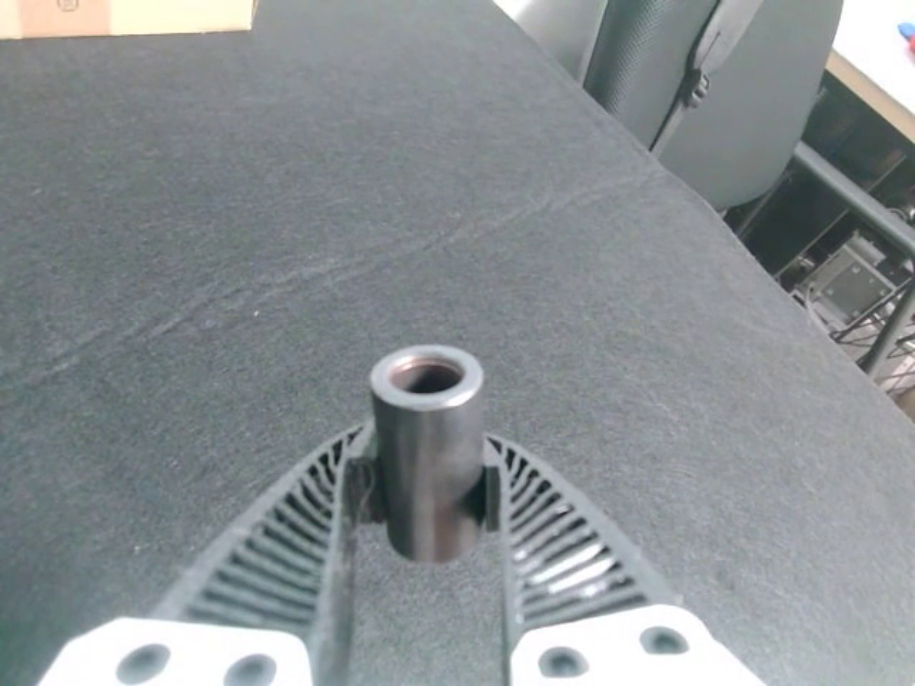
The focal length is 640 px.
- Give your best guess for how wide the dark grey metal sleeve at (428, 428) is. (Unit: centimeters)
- 2.0 centimeters.
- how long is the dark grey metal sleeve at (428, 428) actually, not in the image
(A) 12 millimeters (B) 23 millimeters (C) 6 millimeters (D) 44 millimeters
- (D) 44 millimeters
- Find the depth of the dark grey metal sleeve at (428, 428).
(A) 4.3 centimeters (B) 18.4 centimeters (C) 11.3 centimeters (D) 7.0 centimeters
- (C) 11.3 centimeters
